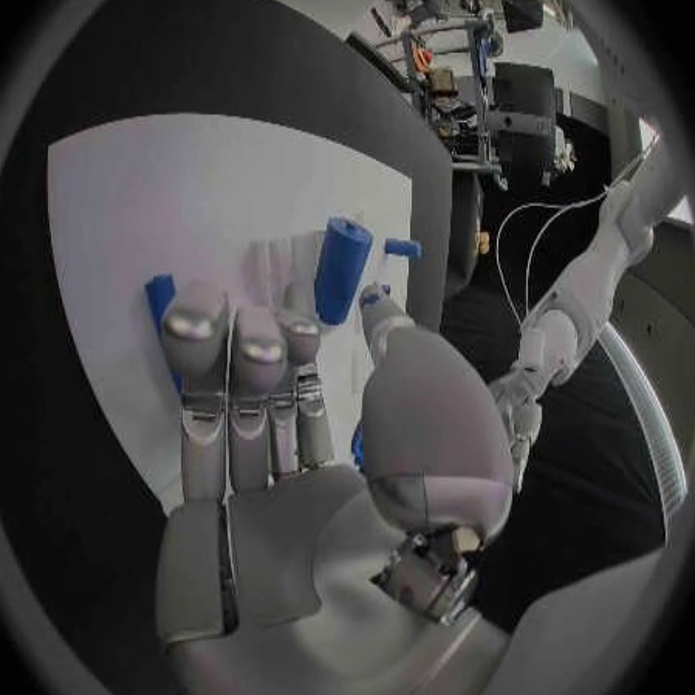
Q1. Tell me how far into the scene pixel 171,276 sits, measured from the camera. I need it in mm. Return JSON.
A1. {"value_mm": 79}

Q2. Compute the depth of pixel 177,426 in camera coordinates. I need it in mm. Return JSON.
A2. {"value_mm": 98}

Q3. Is pixel 335,423 nearer to the point the photo was taken from than pixel 288,265? Return JSON.
A3. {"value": false}

Q4. What's the z-distance of pixel 198,209 from the camera (mm)? Return JSON.
A4. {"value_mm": 84}

Q5. Depth reading at pixel 458,336 (mm)? Return JSON.
A5. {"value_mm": 1740}

Q6. what is distance of pixel 381,200 to the camera
I need it in mm. Return JSON.
A6. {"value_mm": 223}

